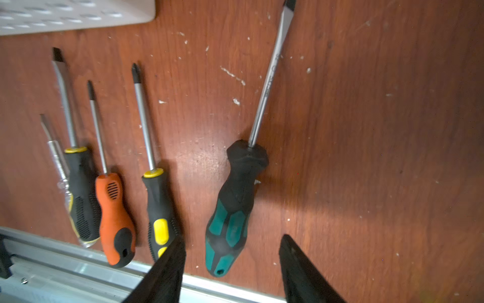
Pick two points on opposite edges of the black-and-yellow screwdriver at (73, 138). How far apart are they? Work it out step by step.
Physical size: about 16.2 cm
Endpoints: (60, 50), (90, 245)
Size in the image = sqrt((90 - 60)^2 + (245 - 50)^2) = 197 px
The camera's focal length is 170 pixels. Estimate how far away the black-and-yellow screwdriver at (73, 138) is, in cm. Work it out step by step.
Depth = focal length * physical size / size in the image = 170 * 16.2 / 197 = 14.0 cm
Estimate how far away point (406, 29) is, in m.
0.09
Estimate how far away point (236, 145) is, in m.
0.10
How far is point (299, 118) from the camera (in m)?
0.11
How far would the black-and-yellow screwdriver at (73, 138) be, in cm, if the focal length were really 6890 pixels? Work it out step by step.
Depth = focal length * physical size / size in the image = 6890 * 16.2 / 197 = 566.6 cm
